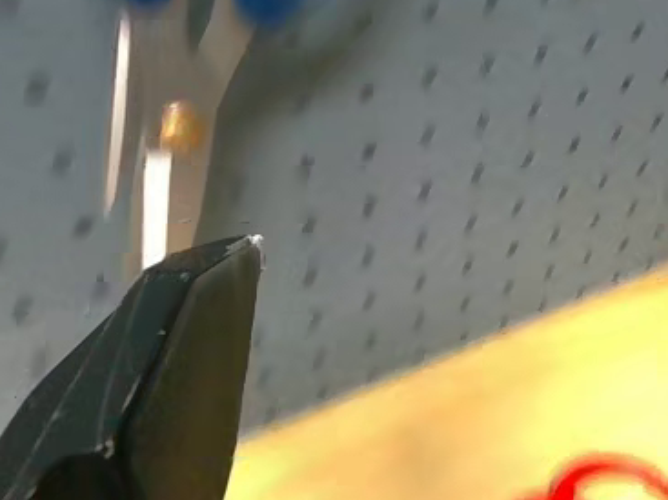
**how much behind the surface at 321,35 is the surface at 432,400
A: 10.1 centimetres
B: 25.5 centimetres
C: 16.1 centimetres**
A

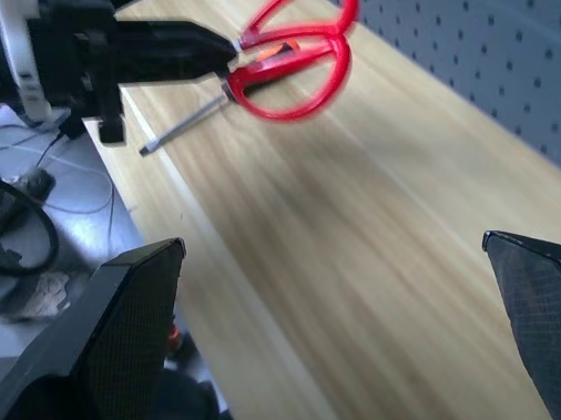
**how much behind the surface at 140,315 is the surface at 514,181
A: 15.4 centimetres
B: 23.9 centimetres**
B

